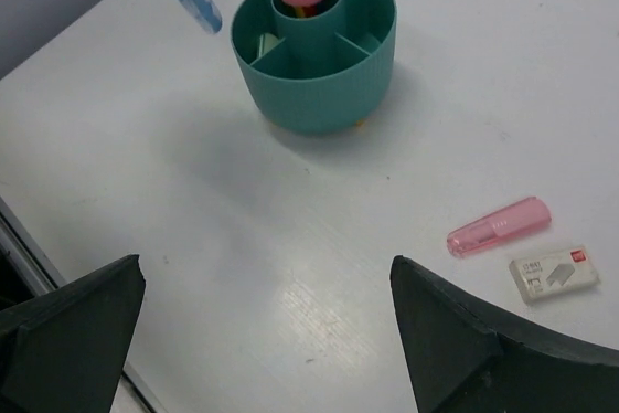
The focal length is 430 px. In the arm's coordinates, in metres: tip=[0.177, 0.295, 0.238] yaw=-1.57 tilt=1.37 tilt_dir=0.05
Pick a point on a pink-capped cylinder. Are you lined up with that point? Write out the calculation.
Pink-capped cylinder: pixel (529, 215)
Where the gripper would land, going straight down: (337, 368)
Error right in the image ≈ 0.165 m
Error up in the image ≈ 0.113 m
Image right, in the arm's axes = (cos(yaw), sin(yaw)) = (cos(-1.57), sin(-1.57)) = (0.001, -1.000)
Image up, in the arm's axes = (-sin(yaw), cos(yaw)) = (1.000, 0.001)
Move = error right × image right + error up × image up = 0.165 × (0.001, -1.000) + 0.113 × (1.000, 0.001) = (0.113, -0.165) m
Target = tip + move = (0.177, 0.295) + (0.113, -0.165) = (0.290, 0.130) m
Distance to move = √(0.113² + (-0.165)²) = 0.200 m
Lined up (within 0.02 m)? 0.200 ≥ 0.02, so no
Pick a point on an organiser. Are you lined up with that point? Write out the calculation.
Organiser: pixel (306, 102)
Where the gripper would land, going straight down: (337, 368)
Error right in the image ≈ -0.007 m
Error up in the image ≈ 0.208 m
Image right, in the arm's axes = (cos(yaw), sin(yaw)) = (cos(-1.57), sin(-1.57)) = (0.001, -1.000)
Image up, in the arm's axes = (-sin(yaw), cos(yaw)) = (1.000, 0.001)
Move = error right × image right + error up × image up = -0.007 × (0.001, -1.000) + 0.208 × (1.000, 0.001) = (0.208, 0.007) m
Target = tip + move = (0.177, 0.295) + (0.208, 0.007) = (0.385, 0.302) m
Distance to move = √(0.208² + 0.007²) = 0.208 m
Lined up (within 0.02 m)? 0.208 ≥ 0.02, so no
